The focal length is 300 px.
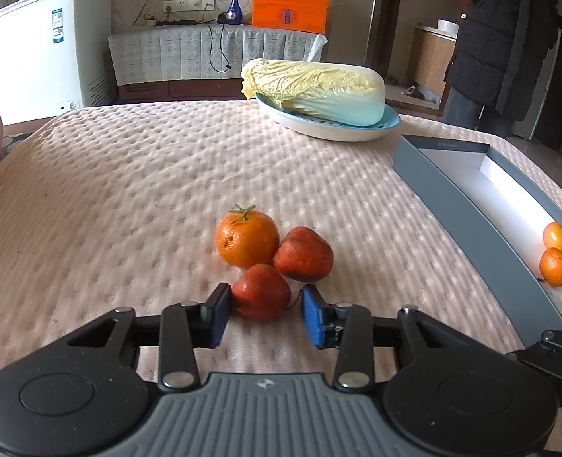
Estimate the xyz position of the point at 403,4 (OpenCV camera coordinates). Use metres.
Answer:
(1.441, -2.525, 2.453)

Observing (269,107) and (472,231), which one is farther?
(269,107)

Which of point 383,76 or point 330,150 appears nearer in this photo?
point 330,150

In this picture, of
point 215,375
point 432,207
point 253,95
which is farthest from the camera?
point 253,95

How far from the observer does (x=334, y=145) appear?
0.34 m

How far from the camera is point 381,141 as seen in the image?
378 mm

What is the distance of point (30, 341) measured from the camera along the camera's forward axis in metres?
0.12

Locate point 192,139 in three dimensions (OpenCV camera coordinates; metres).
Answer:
(-0.102, -0.103, 0.321)

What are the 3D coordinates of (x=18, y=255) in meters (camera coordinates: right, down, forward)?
(-0.201, 0.023, 0.161)

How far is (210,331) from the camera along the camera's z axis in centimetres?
9.8

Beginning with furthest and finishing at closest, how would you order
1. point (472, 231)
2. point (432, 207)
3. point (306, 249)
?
point (432, 207) > point (472, 231) > point (306, 249)

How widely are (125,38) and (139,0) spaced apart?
0.48 metres

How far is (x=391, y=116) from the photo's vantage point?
15.14 inches

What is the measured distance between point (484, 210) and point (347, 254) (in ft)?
0.64

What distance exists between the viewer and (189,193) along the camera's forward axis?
0.25m

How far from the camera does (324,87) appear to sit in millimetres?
345

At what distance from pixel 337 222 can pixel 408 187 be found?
11.3cm

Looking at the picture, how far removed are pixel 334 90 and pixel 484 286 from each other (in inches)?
11.14

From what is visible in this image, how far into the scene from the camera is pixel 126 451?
0.120 feet

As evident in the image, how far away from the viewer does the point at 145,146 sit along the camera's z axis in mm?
302

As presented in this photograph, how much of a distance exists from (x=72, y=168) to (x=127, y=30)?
5.888 feet

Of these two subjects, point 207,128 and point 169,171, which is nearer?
point 169,171

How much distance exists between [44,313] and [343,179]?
27.8 centimetres
